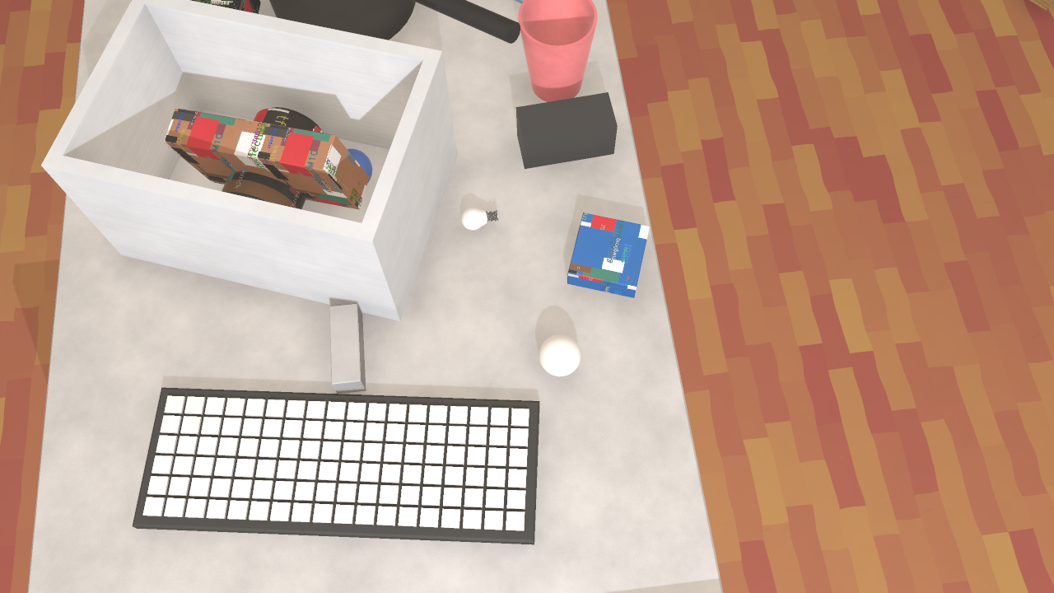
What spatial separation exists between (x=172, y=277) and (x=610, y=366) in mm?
449

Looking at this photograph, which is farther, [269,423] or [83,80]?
[83,80]

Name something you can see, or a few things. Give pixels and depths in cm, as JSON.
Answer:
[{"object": "bulb", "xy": [477, 217], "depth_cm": 95.4}]

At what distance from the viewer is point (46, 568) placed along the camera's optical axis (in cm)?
83.8

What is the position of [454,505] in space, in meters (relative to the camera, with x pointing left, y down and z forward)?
(0.065, 0.185, 0.839)

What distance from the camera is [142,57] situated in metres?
0.899

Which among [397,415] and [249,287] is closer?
[397,415]

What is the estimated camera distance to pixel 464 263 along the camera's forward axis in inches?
37.66

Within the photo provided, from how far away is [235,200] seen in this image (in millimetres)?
794

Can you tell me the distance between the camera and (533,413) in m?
0.876

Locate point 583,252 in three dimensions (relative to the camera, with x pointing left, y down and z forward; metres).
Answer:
(-0.056, -0.043, 0.931)

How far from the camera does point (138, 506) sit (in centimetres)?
84.6

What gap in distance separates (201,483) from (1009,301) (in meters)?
1.402

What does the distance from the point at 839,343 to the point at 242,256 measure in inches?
43.36

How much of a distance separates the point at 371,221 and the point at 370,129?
0.231 metres

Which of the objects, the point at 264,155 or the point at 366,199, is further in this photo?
the point at 366,199

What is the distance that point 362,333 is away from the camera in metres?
0.920

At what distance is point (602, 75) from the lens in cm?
105.0
